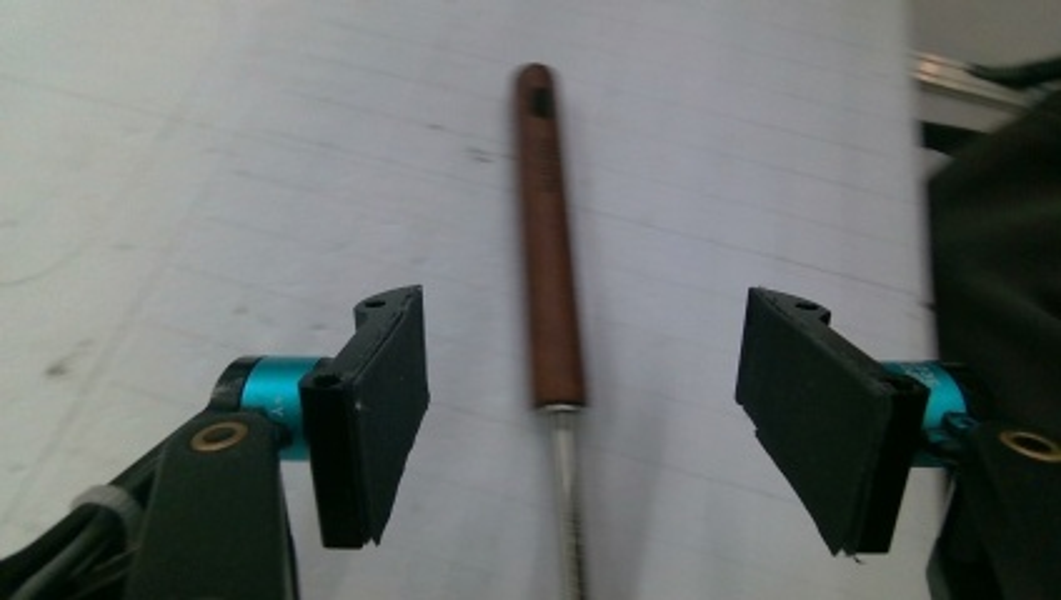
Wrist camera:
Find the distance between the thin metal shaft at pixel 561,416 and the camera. 15.7 centimetres.
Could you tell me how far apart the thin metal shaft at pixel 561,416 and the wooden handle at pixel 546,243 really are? 5.4 centimetres.
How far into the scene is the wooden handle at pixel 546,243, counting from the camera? 17.2 centimetres.
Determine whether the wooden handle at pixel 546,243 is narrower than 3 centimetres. Yes.
